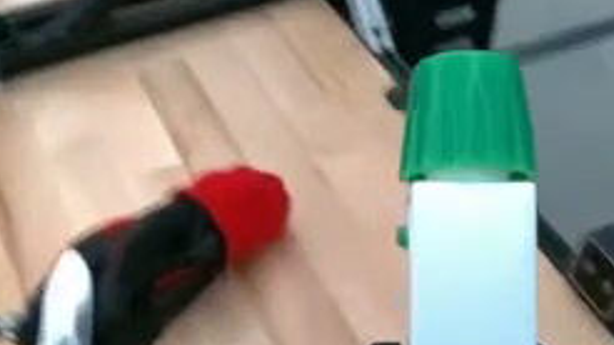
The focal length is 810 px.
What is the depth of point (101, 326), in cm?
47.3
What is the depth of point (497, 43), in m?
2.182
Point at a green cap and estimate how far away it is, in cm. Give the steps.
Position in the image: (470, 131)
Endpoints: (409, 116), (529, 114)
Size in pixels = √((529 - 409)² + (116 - 114)²) = 120 px
True size ≈ 1.3 cm
Distance from the camera = focal length · true size / size in pixels = 810 · 1.3 / 120 = 8.8 cm
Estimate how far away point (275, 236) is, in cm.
56.1
